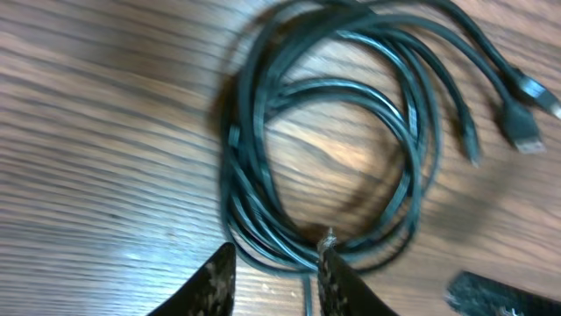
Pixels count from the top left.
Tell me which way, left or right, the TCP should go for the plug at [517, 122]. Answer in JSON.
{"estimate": "right"}

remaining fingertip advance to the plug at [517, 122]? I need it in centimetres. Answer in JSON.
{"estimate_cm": 9.1}

